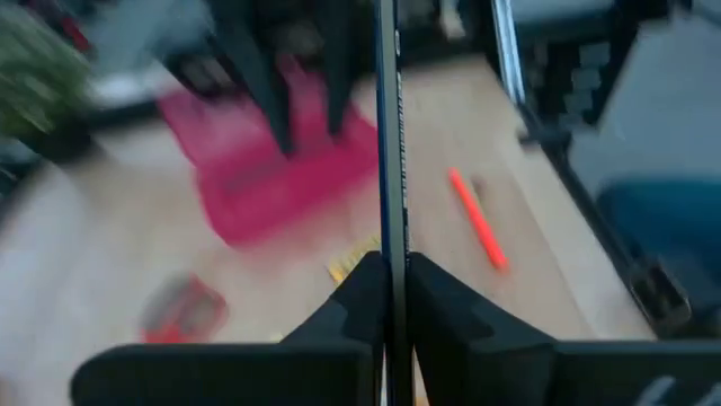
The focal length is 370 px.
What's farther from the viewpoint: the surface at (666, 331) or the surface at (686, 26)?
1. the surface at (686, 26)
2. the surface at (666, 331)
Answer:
1
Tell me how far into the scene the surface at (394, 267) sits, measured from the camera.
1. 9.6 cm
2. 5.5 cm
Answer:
1
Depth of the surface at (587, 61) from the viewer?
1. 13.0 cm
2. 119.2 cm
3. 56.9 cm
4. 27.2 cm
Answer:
3
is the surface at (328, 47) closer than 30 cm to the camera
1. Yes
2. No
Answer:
1
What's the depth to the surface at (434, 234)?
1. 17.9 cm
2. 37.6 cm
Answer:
2
